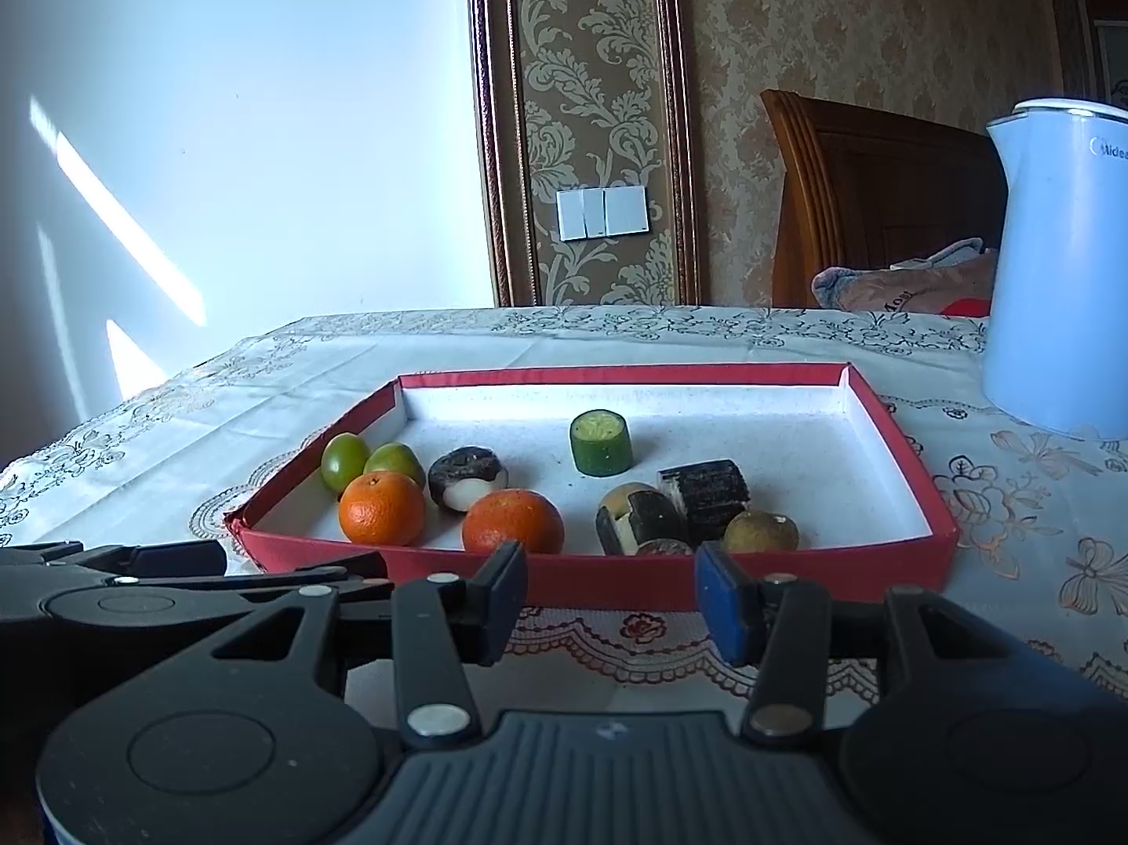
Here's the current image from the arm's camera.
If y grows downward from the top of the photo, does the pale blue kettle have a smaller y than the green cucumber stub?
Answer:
Yes.
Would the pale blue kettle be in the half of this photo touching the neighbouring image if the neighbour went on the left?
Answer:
No.
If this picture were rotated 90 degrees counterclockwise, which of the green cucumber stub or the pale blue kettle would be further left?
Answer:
The pale blue kettle.
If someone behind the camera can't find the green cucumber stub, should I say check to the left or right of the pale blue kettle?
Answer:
Left.
